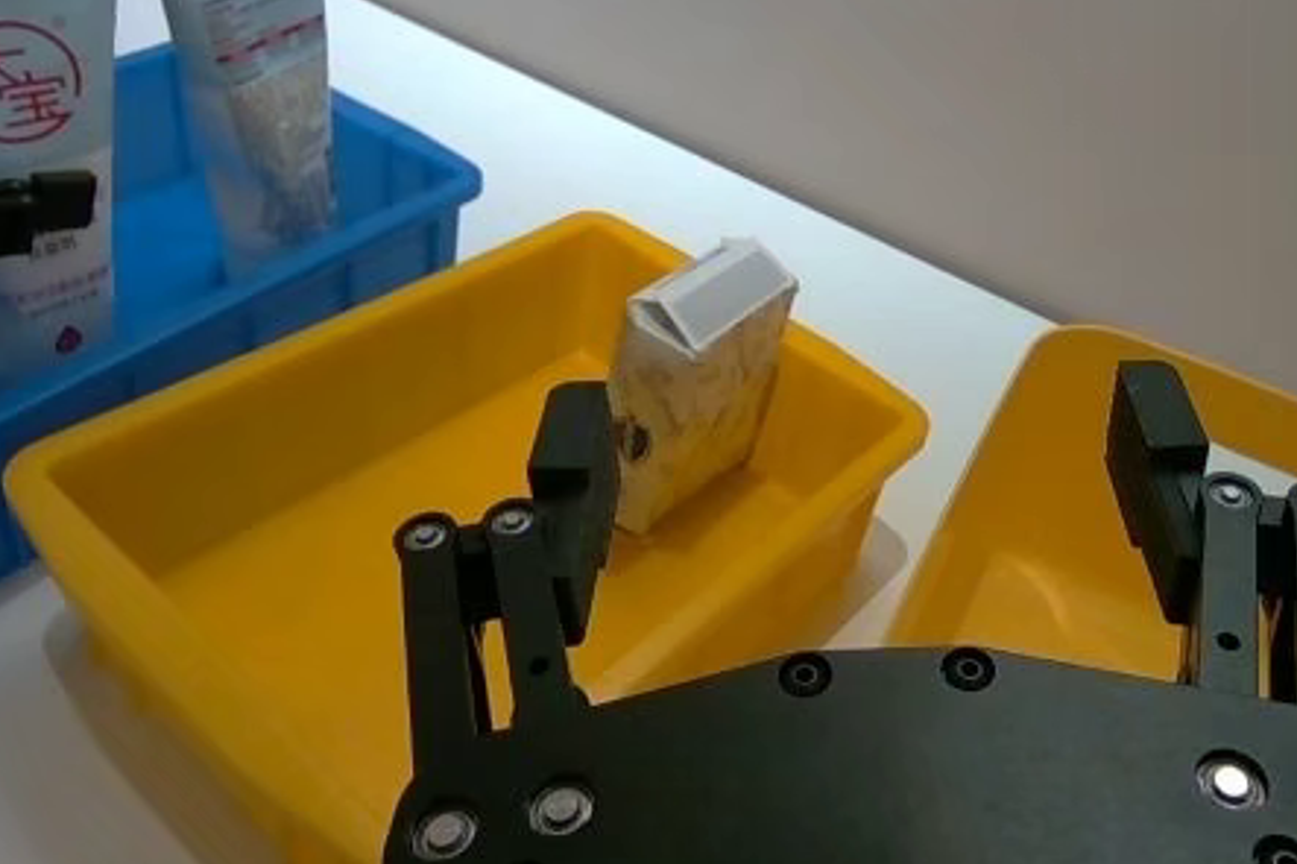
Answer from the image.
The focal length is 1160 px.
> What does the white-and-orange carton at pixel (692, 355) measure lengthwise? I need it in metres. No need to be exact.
Approximately 0.11 m
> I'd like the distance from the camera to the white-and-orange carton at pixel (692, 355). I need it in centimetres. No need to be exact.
Approximately 37 cm
